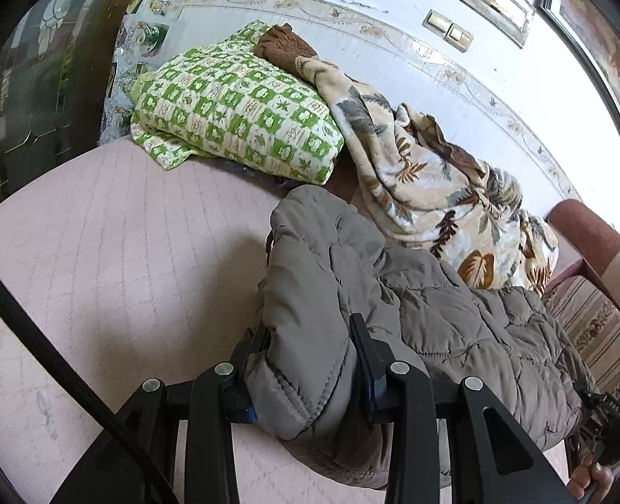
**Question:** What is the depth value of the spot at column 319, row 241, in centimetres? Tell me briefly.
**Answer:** Somewhere near 16.2 centimeters.

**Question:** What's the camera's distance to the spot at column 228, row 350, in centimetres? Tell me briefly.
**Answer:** 23.3 centimeters, roughly.

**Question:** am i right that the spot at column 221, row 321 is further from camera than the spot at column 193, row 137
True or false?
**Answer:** false

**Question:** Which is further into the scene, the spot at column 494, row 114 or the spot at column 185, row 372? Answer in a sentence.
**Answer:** The spot at column 494, row 114 is more distant.

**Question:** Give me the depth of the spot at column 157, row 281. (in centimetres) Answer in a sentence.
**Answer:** That's 25.5 centimeters.

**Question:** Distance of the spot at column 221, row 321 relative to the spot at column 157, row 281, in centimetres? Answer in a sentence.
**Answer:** I get 9.2 centimeters.

